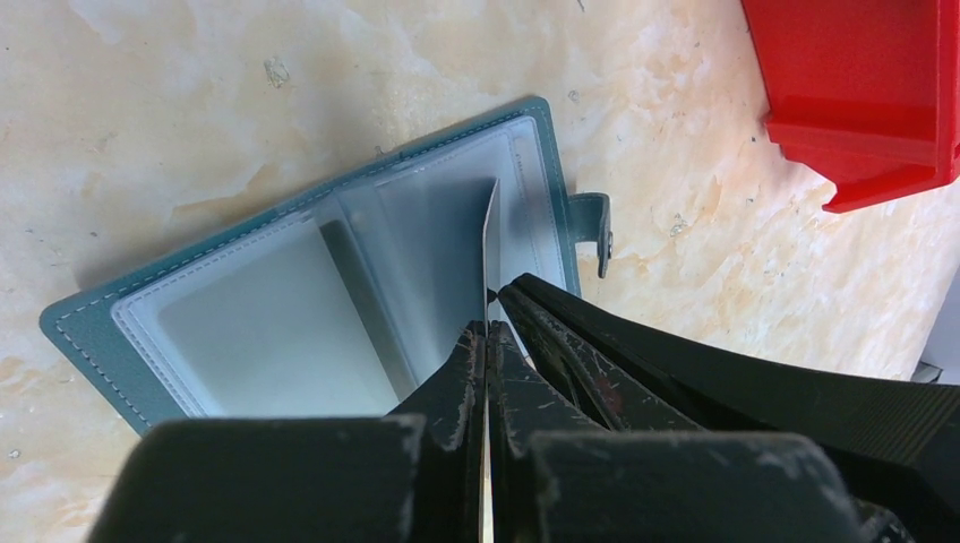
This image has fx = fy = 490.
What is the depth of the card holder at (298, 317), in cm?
15.4
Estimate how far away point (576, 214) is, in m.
0.195
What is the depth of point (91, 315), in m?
0.114
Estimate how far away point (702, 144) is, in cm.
22.9
